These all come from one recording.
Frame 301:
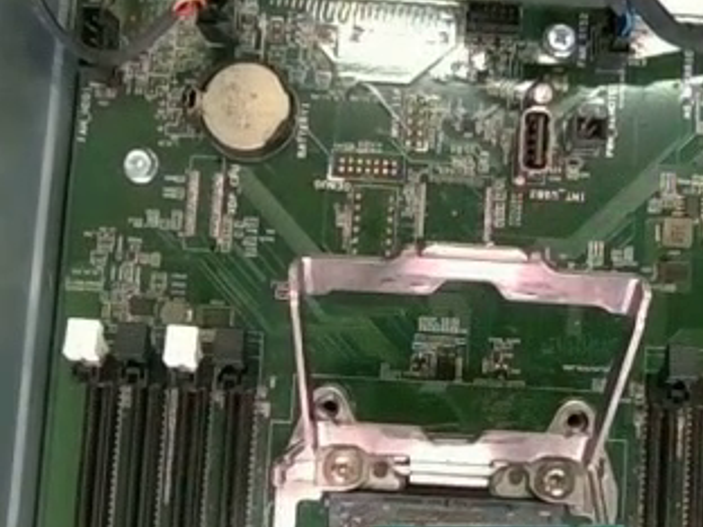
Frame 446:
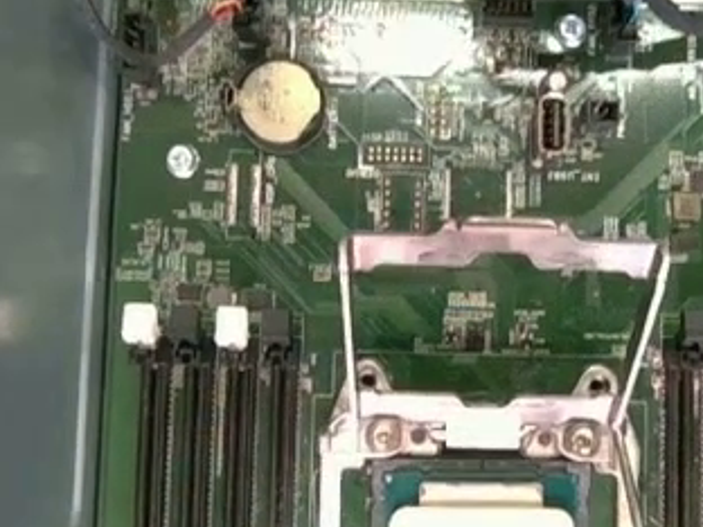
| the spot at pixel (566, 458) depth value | 8.2 inches |
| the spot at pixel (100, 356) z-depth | 8.6 inches |
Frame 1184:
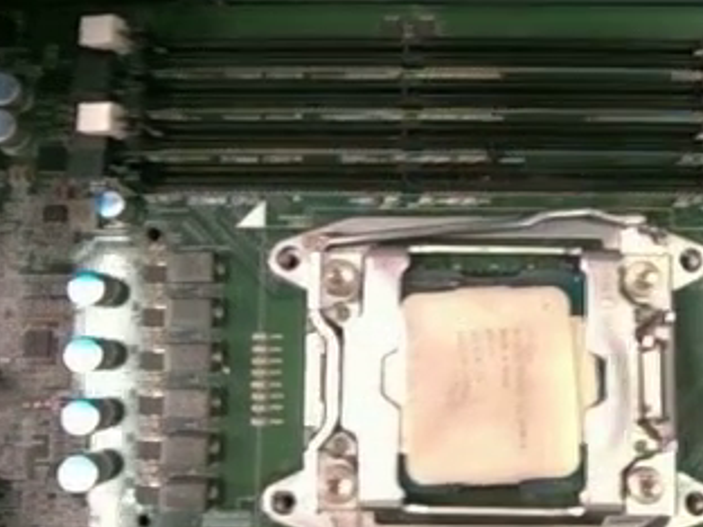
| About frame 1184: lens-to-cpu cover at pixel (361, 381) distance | 7.9 inches |
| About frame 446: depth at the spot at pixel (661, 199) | 8.4 inches |
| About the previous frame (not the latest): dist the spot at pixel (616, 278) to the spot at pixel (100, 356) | 4.9 inches |
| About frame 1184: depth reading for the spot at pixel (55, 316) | 8.5 inches |
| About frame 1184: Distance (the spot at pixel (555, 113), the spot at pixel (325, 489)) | 4.0 inches |
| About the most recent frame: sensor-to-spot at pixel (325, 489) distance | 7.9 inches |
